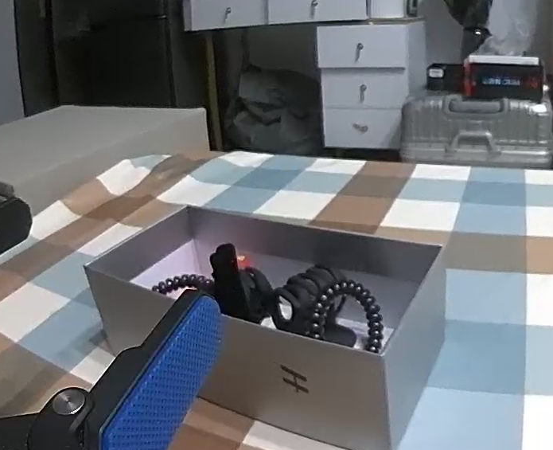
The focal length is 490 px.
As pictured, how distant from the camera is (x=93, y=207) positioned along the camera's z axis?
533mm

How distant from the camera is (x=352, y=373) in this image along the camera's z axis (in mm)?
185

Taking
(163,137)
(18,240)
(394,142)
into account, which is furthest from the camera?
(394,142)

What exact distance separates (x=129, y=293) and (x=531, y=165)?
134.8 cm

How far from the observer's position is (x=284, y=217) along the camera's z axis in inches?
18.09

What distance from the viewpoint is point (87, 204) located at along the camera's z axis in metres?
0.535

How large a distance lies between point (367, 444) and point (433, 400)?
0.048m

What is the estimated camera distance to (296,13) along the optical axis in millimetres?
1659

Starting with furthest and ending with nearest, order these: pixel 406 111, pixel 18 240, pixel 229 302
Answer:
pixel 406 111, pixel 229 302, pixel 18 240

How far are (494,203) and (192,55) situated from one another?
1882 millimetres

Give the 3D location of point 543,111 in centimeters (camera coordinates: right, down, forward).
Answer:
(75.4, -32.0, 122.3)

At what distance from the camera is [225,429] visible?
0.759 ft

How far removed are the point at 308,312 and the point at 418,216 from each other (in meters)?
0.209

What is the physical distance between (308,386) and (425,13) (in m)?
1.965

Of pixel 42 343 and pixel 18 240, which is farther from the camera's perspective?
pixel 42 343

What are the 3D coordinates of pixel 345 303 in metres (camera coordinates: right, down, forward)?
(0.041, 0.048, 0.296)

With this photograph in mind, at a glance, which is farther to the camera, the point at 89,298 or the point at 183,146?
the point at 183,146

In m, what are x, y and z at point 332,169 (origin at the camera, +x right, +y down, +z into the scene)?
(0.065, -0.065, 0.569)

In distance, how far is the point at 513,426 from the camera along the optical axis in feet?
0.649

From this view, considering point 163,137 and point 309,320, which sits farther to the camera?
point 163,137

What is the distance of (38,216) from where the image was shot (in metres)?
0.497

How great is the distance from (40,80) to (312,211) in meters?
2.621

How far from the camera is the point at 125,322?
262mm
